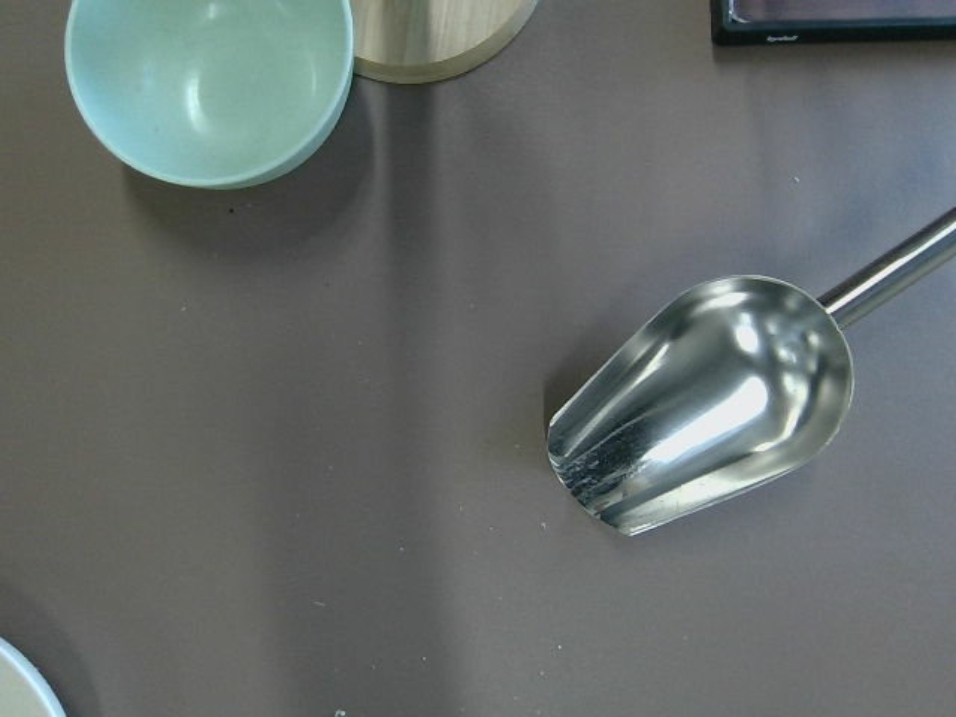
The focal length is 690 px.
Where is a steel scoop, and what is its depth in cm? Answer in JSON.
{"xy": [728, 392], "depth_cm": 33.9}
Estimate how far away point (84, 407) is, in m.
0.369
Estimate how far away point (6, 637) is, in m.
0.365
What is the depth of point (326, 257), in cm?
37.0
